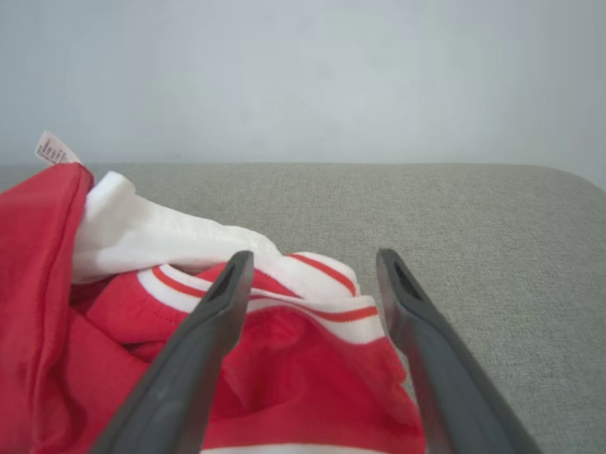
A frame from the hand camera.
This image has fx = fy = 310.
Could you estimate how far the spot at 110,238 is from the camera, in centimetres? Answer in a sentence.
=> The estimated depth of the spot at 110,238 from the camera is 14.5 cm.
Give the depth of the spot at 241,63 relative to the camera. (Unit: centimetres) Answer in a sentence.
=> The z-distance from the camera to the spot at 241,63 is 40.7 cm.
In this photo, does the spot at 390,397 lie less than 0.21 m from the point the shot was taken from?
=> yes
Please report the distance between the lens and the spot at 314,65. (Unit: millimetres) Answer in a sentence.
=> The camera is separated from the spot at 314,65 by 400 mm.
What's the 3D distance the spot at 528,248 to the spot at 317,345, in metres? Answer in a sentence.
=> The direct distance between the spot at 528,248 and the spot at 317,345 works out to 0.197 m.
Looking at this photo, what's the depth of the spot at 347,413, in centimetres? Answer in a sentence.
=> The depth of the spot at 347,413 is 11.9 cm.
